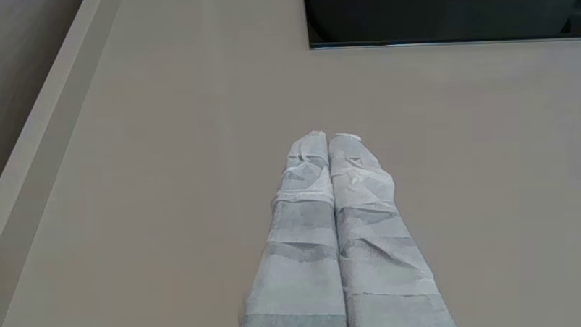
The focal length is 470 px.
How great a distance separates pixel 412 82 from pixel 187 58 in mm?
182

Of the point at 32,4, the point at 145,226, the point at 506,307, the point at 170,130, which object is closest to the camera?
the point at 506,307

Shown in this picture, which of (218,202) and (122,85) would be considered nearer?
(218,202)

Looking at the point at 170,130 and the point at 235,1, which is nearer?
the point at 170,130

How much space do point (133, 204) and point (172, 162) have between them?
1.55 inches

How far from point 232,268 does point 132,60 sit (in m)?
0.215

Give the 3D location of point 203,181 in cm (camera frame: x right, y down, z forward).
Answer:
(-5.6, 1.2, 30.6)

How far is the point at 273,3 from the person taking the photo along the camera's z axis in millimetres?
442

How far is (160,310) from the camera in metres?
0.249

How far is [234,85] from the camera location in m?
0.367

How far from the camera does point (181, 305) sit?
0.250 metres

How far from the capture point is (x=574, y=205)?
0.286 metres

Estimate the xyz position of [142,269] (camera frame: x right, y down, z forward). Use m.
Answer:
(-0.084, 0.060, 0.265)

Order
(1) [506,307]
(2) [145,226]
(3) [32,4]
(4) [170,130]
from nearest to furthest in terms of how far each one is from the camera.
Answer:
(1) [506,307] < (2) [145,226] < (4) [170,130] < (3) [32,4]

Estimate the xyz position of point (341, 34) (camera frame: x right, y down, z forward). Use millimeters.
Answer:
(44, -110, 407)

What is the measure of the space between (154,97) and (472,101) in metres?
0.238

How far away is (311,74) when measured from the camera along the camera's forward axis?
0.373m

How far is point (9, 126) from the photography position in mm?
351

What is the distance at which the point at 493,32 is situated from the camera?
40.3cm

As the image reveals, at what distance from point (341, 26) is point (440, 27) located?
0.085m

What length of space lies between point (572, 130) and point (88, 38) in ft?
1.205

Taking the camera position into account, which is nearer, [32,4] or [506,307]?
[506,307]

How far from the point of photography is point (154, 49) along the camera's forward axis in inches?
15.78
